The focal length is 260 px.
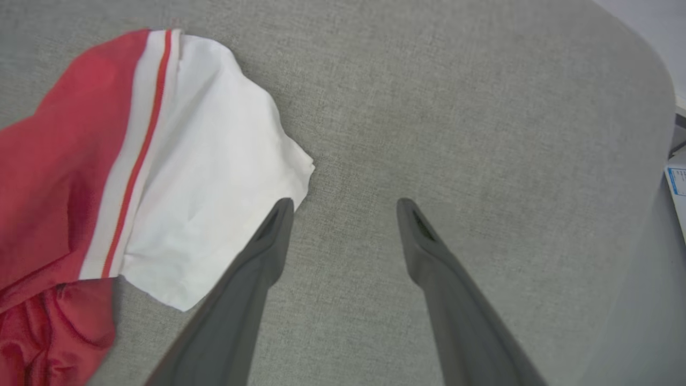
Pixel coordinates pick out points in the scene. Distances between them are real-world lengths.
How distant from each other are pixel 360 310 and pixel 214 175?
128mm

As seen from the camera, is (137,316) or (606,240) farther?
(606,240)

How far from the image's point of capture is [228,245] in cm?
15.7

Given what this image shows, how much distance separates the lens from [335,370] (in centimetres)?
18.3

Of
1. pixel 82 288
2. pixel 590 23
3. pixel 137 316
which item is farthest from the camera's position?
pixel 590 23

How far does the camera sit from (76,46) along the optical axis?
5.70 inches

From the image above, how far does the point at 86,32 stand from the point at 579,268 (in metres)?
0.37

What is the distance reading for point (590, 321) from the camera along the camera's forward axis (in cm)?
20.3

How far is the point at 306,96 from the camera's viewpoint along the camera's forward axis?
15.9cm

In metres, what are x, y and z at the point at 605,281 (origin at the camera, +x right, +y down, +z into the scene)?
(0.211, 0.073, 0.200)

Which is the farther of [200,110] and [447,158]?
[447,158]

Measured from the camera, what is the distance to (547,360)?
7.97 inches

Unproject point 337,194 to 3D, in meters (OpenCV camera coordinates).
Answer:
(-0.003, 0.003, 0.166)

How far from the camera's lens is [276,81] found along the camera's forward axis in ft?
0.51

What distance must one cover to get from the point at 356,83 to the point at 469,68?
77mm

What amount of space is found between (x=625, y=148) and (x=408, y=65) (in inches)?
7.21

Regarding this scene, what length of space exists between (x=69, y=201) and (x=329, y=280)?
150 millimetres

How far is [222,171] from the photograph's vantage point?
15.1 cm

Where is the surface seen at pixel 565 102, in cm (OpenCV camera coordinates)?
(15.8, -6.2, 18.0)

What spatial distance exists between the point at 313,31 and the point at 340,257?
14.2cm

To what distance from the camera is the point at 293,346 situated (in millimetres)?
177

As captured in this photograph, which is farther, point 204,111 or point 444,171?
point 444,171

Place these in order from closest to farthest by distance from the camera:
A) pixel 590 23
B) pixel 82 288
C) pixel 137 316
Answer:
pixel 82 288
pixel 137 316
pixel 590 23
